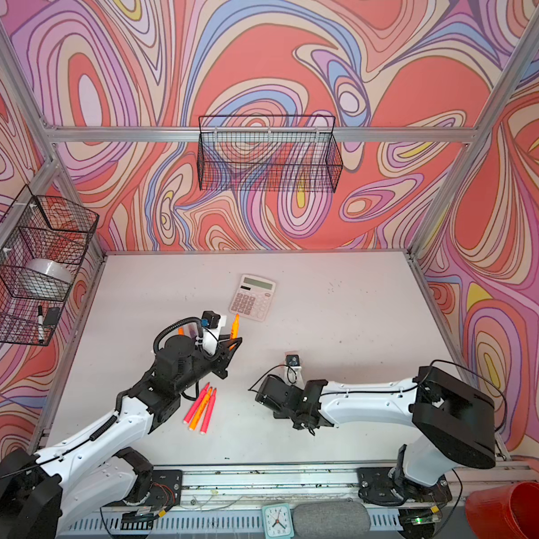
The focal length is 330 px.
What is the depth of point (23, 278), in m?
0.716
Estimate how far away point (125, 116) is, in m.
0.905
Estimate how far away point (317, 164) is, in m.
1.046
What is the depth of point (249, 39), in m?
0.791
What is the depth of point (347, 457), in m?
0.785
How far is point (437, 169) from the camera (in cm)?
104.4
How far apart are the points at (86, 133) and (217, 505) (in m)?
1.000
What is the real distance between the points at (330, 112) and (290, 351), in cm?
68.8
